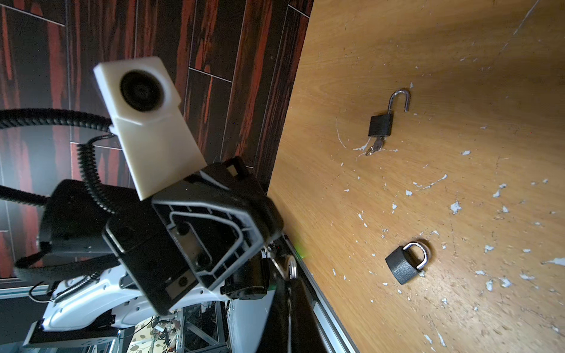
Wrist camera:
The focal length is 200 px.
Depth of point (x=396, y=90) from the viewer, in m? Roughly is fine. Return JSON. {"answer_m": 0.28}
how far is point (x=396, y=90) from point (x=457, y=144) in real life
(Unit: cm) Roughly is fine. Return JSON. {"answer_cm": 11}
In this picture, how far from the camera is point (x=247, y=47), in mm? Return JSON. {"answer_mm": 558}
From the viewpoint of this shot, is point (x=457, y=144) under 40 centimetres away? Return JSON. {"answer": true}
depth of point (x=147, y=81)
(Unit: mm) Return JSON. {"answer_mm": 124}
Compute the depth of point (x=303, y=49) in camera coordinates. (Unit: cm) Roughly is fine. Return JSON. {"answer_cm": 53}
